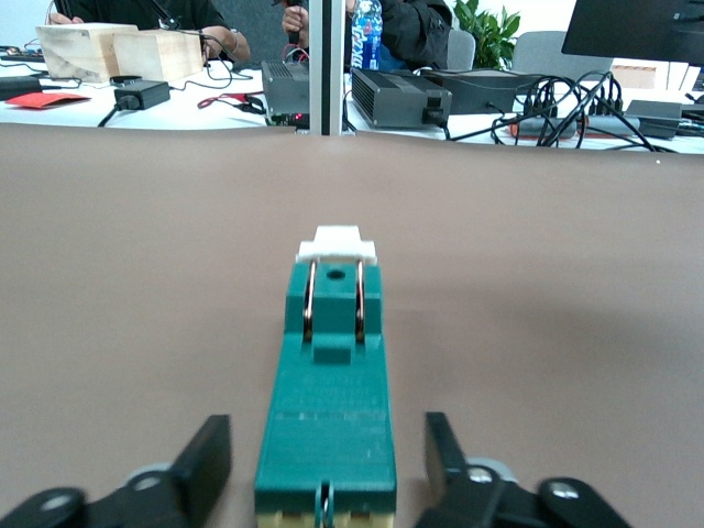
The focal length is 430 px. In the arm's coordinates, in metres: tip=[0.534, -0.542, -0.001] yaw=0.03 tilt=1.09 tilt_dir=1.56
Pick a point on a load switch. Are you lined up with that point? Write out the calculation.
Load switch: at (330, 364)
Going straight down, the gripper lands at: (328, 429)
Error right in the picture ≈ -0.001 m
Error up in the picture ≈ 0.011 m
Picture right, in the arm's axes = (cos(yaw), sin(yaw)) = (cos(0.03), sin(0.03)) = (1.000, 0.030)
Picture up, in the arm's axes = (-sin(yaw), cos(yaw)) = (-0.030, 1.000)
Move = error right × picture right + error up × picture up = -0.001 × (1.000, 0.030) + 0.011 × (-0.030, 1.000) = (-0.001, 0.011) m
Goal = tip + move = (0.534, -0.542) + (-0.001, 0.011) = (0.533, -0.531) m
Distance to move = √((-0.001)² + 0.011²) = 0.011 m
Lined up (within 0.02 m)? 0.011 < 0.02, so yes
